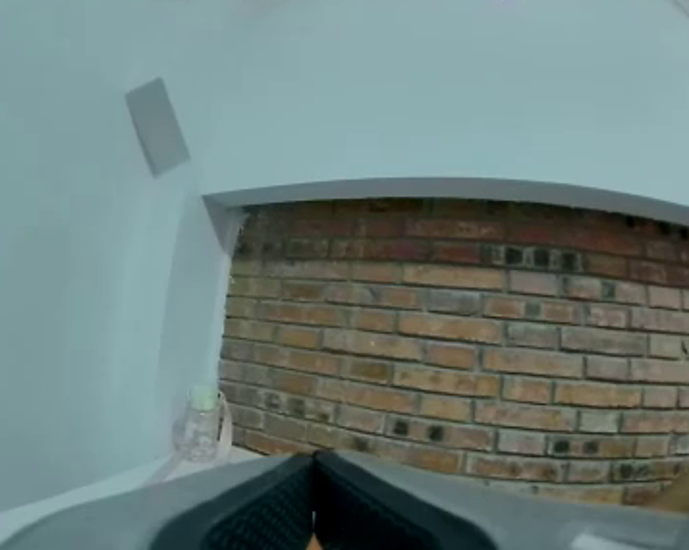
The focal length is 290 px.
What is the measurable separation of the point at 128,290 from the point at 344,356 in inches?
22.50

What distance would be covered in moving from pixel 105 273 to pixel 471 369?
0.88 m

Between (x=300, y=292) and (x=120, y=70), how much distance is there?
761mm

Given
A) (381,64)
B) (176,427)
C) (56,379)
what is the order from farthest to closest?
(381,64) → (176,427) → (56,379)

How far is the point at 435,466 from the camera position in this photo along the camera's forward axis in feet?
1.84

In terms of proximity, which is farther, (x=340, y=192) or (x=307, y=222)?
(x=307, y=222)

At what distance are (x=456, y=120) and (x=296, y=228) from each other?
46.9 centimetres

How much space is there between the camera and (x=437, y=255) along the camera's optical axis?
681mm

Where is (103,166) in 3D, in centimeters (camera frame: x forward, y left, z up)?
(55.1, 56.1, 27.7)

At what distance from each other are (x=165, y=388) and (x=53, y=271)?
368 millimetres

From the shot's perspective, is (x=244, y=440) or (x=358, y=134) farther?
(x=244, y=440)

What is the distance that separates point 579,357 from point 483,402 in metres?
0.24

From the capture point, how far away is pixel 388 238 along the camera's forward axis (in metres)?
0.72

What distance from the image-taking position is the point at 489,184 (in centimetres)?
56.2

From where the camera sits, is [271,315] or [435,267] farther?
[271,315]

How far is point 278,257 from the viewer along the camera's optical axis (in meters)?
0.78

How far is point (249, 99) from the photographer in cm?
74.0

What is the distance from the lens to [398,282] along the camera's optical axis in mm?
689

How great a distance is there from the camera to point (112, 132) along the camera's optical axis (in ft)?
1.86

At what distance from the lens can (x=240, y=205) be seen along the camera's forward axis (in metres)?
0.77

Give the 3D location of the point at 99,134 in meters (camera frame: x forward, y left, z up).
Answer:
(0.529, 0.563, 0.356)

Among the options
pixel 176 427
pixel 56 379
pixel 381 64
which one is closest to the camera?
pixel 56 379

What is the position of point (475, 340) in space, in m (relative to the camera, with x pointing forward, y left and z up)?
(0.614, -0.294, -0.140)
